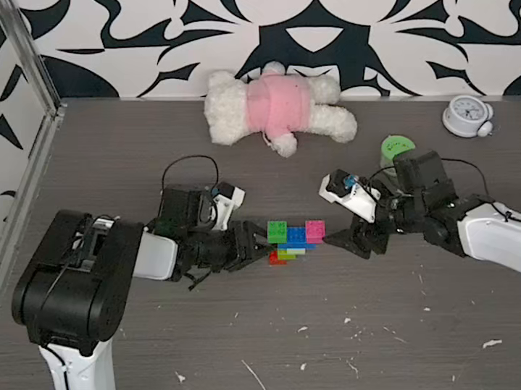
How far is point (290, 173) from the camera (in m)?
1.115
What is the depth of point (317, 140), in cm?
114.2
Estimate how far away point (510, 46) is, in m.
1.182
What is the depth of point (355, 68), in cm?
122.3
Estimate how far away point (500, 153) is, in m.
1.158
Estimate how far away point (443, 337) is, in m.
0.893
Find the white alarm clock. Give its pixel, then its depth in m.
(467, 115), 1.160 m
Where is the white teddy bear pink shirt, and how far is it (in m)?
(277, 103), 1.095 m
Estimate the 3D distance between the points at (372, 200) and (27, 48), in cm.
78.9
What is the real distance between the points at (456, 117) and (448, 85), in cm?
13.2
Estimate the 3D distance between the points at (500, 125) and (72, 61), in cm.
92.7
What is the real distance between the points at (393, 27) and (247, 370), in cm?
72.0
